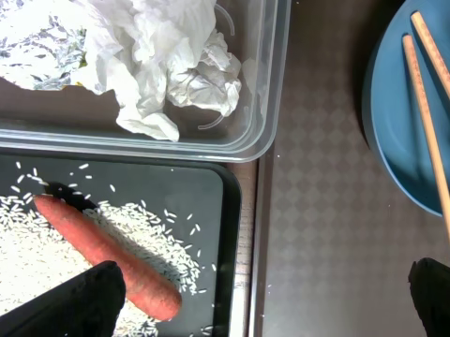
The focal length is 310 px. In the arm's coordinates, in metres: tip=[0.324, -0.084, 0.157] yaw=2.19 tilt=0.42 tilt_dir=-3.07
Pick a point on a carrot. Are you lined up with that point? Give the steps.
Carrot: pixel (153, 294)
Where the gripper would land: (219, 190)
Offset right in the image ≈ -0.051 m
Offset up in the image ≈ -0.073 m
Image right, in the arm's axes = (cos(yaw), sin(yaw)) = (cos(2.19), sin(2.19)) = (-0.580, 0.814)
Image up, in the arm's axes = (-sin(yaw), cos(yaw)) = (-0.814, -0.580)
Move = offset right × image right + offset up × image up = -0.051 × (-0.580, 0.814) + (-0.073) × (-0.814, -0.580) = (0.089, 0.001) m
Target = tip + move = (0.324, -0.084) + (0.089, 0.001) = (0.413, -0.083) m
Length of the move = √(0.089² + 0.001²) = 0.089 m
Lined up (within 0.02 m)? 0.089 ≥ 0.02, so no
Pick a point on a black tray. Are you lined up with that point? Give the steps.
Black tray: pixel (186, 186)
Where the gripper would land: (219, 190)
Offset right in the image ≈ -0.027 m
Offset up in the image ≈ 0.004 m
Image right, in the arm's axes = (cos(yaw), sin(yaw)) = (cos(2.19), sin(2.19)) = (-0.580, 0.814)
Image up, in the arm's axes = (-sin(yaw), cos(yaw)) = (-0.814, -0.580)
Move = offset right × image right + offset up × image up = -0.027 × (-0.580, 0.814) + 0.004 × (-0.814, -0.580) = (0.012, -0.024) m
Target = tip + move = (0.324, -0.084) + (0.012, -0.024) = (0.336, -0.108) m
Length of the move = √(0.012² + (-0.024)²) = 0.027 m
Lined up (within 0.02 m)? 0.027 ≥ 0.02, so no
